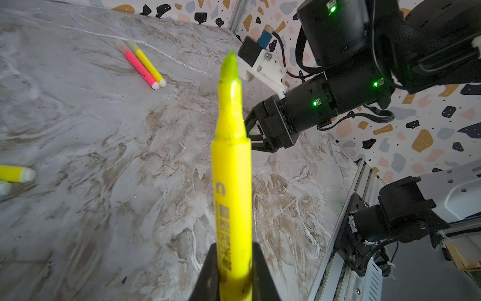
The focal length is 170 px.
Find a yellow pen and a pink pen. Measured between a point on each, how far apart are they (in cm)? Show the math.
Yellow pen: pixel (231, 144), depth ≈ 5.4 cm
Pink pen: pixel (121, 45), depth ≈ 36.8 cm
Gap across the image ≈ 33.8 cm
Depth gap = 36.8 − 5.4 = 31.4 cm
Total distance = √(gap across the image² + depth gap²) = √(33.8² + 31.4²) = 46.1 cm
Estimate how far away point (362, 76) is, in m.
0.179
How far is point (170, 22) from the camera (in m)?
0.515
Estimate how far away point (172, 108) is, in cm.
34.1
